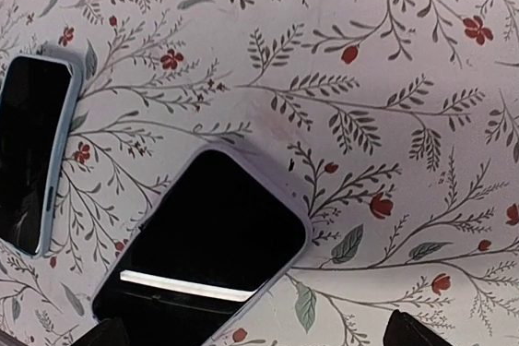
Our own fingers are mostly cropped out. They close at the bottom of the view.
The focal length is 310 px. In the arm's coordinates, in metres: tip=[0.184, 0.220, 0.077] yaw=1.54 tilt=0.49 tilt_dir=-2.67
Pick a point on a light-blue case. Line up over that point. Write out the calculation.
Light-blue case: pixel (65, 119)
Going straight down, the gripper lands at: (285, 277)
Gap right in the picture ~ -0.145 m
Gap up in the picture ~ 0.095 m
Picture right, in the arm's axes = (cos(yaw), sin(yaw)) = (cos(1.54), sin(1.54)) = (0.031, 1.000)
Picture up, in the arm's axes = (-sin(yaw), cos(yaw)) = (-1.000, 0.031)
Move = gap right * picture right + gap up * picture up = -0.145 * (0.031, 1.000) + 0.095 * (-1.000, 0.031) = (-0.099, -0.142) m
Target = tip + move = (0.184, 0.220) + (-0.099, -0.142) = (0.085, 0.078) m
Length of the move = sqrt((-0.099)**2 + (-0.142)**2) = 0.173 m
Lined up before the move (within 0.02 m)? 0.173 >= 0.02, so no
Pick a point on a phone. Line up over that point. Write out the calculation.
Phone: pixel (37, 101)
Going straight down, the gripper lands at: (285, 277)
Gap right in the picture ~ -0.169 m
Gap up in the picture ~ 0.111 m
Picture right, in the arm's axes = (cos(yaw), sin(yaw)) = (cos(1.54), sin(1.54)) = (0.031, 1.000)
Picture up, in the arm's axes = (-sin(yaw), cos(yaw)) = (-1.000, 0.031)
Move = gap right * picture right + gap up * picture up = -0.169 * (0.031, 1.000) + 0.111 * (-1.000, 0.031) = (-0.116, -0.166) m
Target = tip + move = (0.184, 0.220) + (-0.116, -0.166) = (0.068, 0.054) m
Length of the move = sqrt((-0.116)**2 + (-0.166)**2) = 0.203 m
Lined up before the move (within 0.02 m)? 0.203 >= 0.02, so no
